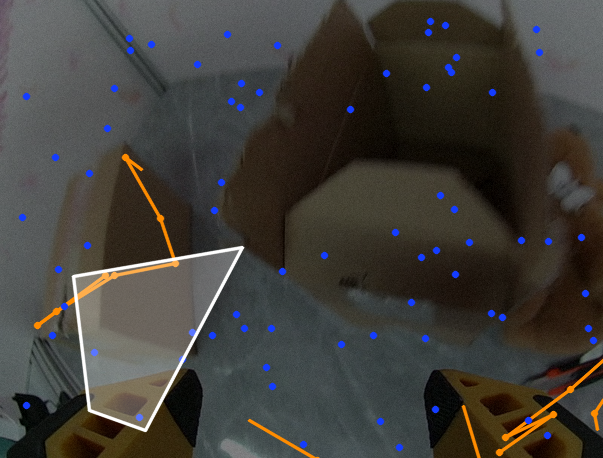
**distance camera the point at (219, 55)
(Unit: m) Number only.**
0.578

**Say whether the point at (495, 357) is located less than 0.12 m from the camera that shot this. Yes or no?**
no

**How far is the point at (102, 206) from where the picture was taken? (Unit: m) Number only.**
0.279

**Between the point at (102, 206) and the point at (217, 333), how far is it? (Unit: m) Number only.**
0.202

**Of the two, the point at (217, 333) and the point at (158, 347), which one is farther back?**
point at (217, 333)

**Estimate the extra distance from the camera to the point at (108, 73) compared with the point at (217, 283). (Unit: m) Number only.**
0.180

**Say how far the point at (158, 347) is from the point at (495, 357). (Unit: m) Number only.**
0.347

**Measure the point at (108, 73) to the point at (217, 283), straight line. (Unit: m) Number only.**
0.609

